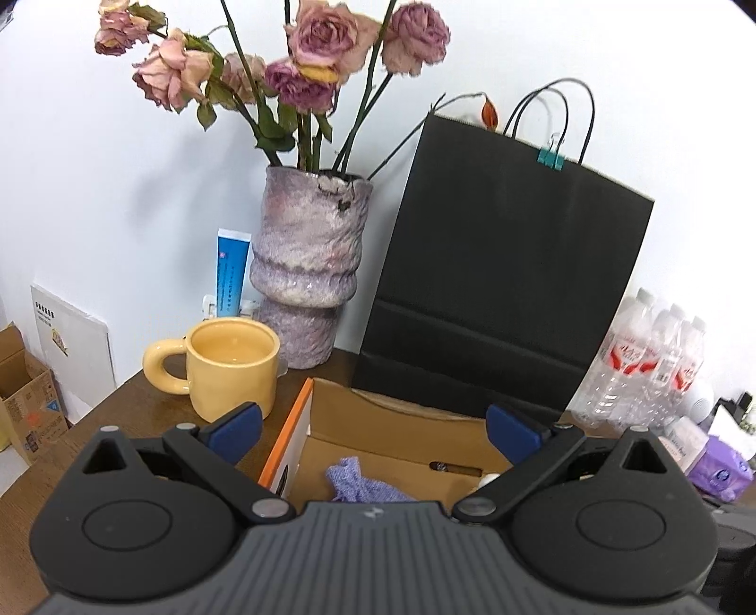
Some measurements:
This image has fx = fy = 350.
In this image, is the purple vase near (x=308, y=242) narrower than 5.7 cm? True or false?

False

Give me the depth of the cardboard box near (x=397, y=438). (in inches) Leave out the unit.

13

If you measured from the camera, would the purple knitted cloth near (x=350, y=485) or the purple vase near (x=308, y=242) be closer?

purple knitted cloth

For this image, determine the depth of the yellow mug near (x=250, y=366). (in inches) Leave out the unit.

12

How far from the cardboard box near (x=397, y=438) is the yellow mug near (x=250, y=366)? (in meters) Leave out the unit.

0.15

